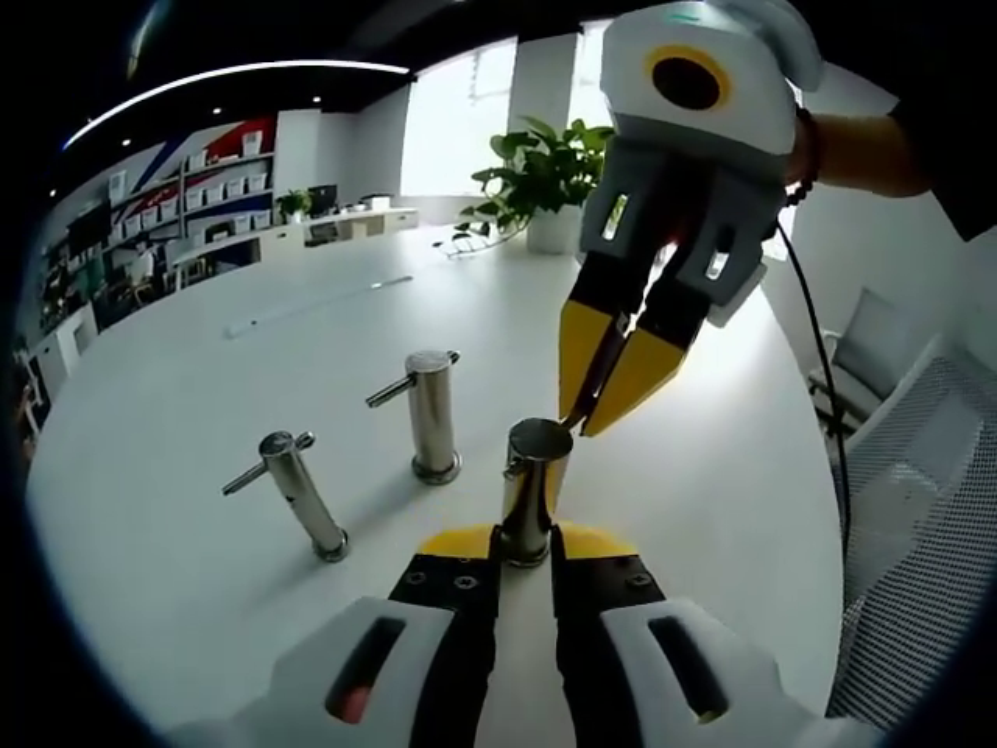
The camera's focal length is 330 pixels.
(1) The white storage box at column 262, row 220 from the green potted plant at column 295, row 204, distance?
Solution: The distance of the white storage box at column 262, row 220 from the green potted plant at column 295, row 204 is about 189.2 cm.
